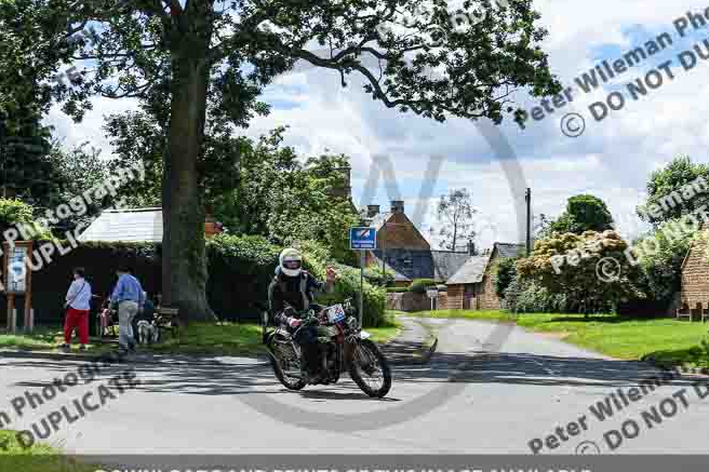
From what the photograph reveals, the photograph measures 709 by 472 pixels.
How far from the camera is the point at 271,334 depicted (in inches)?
537

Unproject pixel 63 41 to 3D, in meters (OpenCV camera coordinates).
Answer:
(-6.80, -4.54, 23.29)

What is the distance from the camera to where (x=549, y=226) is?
3102 inches

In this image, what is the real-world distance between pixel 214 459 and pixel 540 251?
44936mm

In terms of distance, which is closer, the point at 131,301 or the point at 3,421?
the point at 3,421

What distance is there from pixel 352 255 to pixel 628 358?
4430 centimetres

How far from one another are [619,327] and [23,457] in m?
33.5

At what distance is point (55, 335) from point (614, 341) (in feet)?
56.0

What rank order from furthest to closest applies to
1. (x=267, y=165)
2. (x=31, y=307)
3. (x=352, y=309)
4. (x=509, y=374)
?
(x=267, y=165), (x=31, y=307), (x=509, y=374), (x=352, y=309)

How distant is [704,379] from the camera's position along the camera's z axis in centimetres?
1927

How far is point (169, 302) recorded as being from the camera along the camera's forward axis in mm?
26047

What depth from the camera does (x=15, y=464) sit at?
7.13 m

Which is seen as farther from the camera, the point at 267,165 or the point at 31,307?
the point at 267,165

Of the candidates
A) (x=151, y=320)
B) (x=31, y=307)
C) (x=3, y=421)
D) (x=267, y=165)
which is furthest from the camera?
(x=267, y=165)

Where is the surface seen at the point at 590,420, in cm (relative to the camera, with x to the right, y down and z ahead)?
(255, 200, 1086)

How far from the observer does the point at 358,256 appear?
7301 centimetres

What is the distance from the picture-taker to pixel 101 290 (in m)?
29.7

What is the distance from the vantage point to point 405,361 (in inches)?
825

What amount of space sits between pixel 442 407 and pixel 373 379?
110 centimetres

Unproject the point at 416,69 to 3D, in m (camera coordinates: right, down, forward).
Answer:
(1.62, -4.33, 26.09)

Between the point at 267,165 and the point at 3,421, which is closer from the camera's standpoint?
the point at 3,421

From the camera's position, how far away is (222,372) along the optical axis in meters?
17.5

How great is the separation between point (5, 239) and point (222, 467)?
70.6 ft
